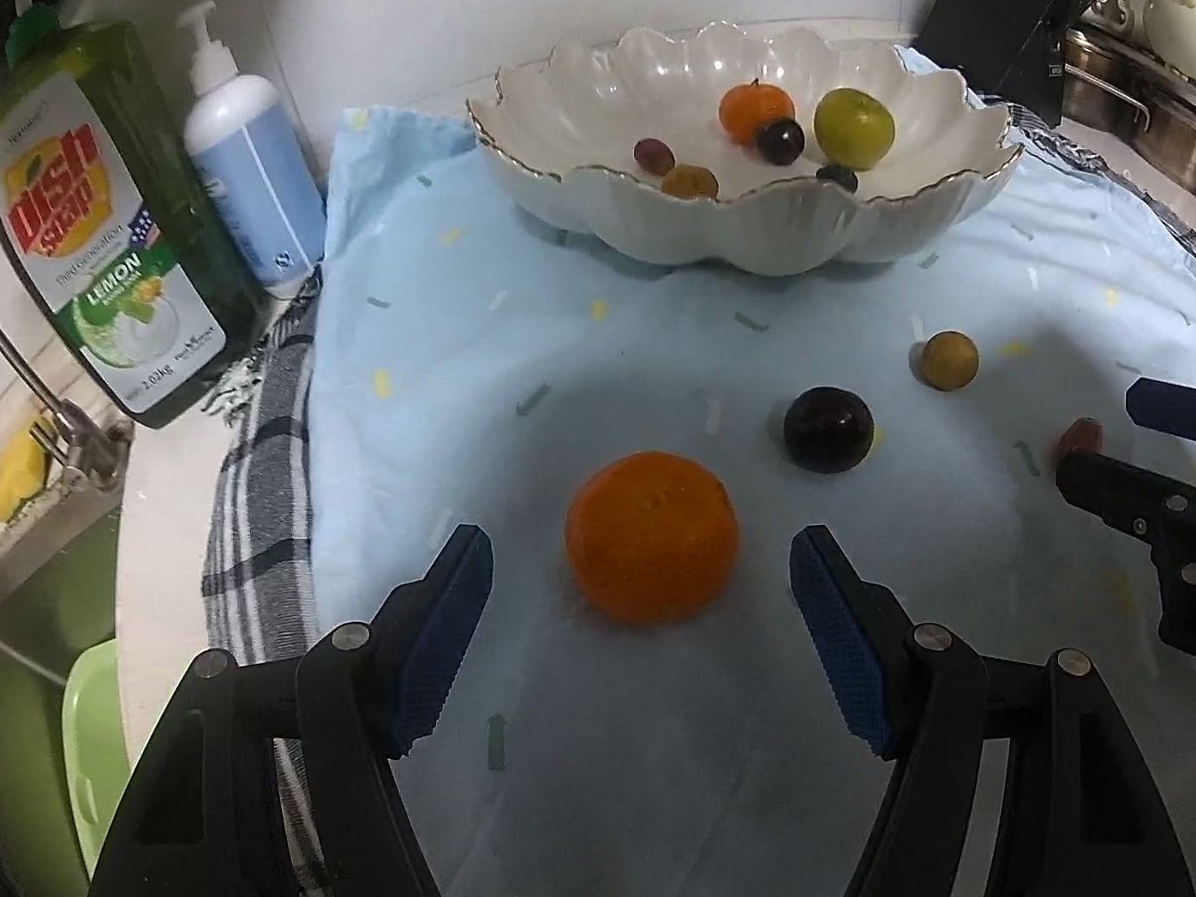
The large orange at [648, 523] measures 42 millimetres across.
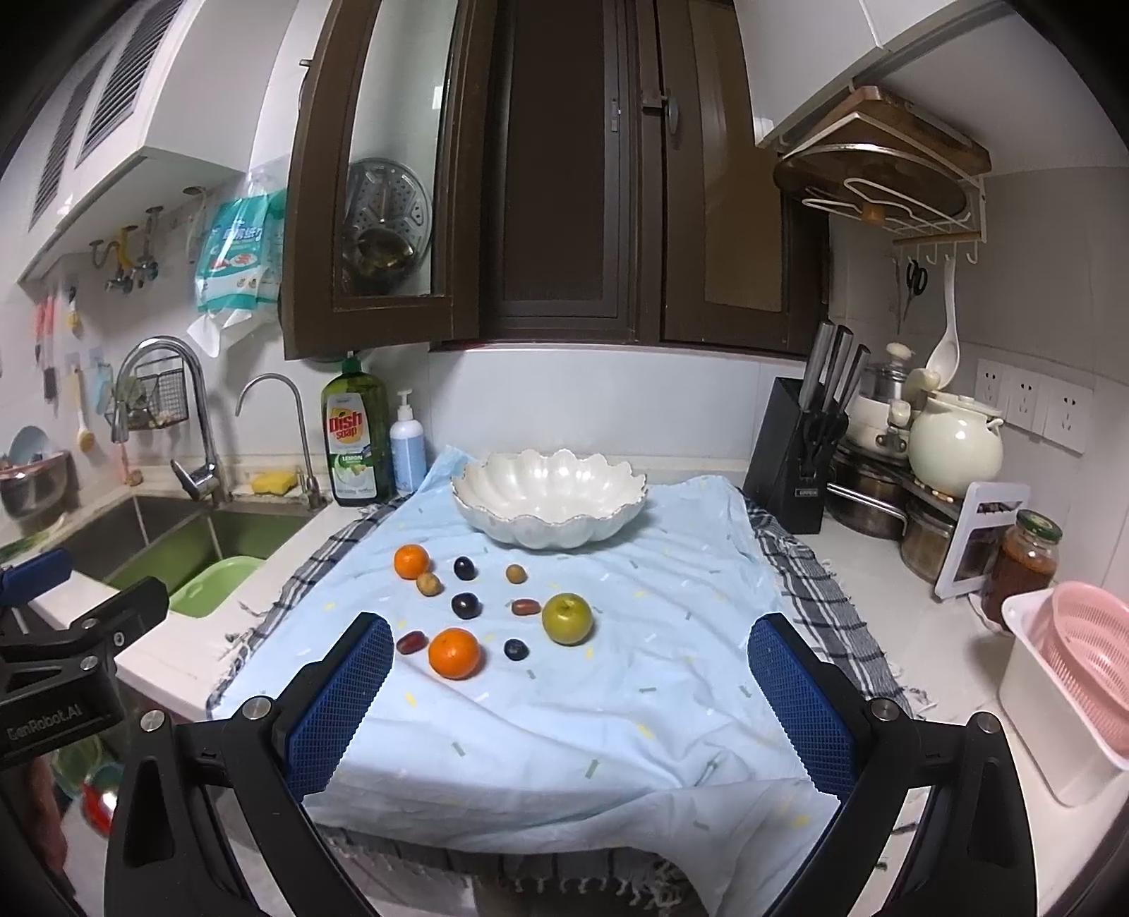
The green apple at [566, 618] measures 47 millimetres across.
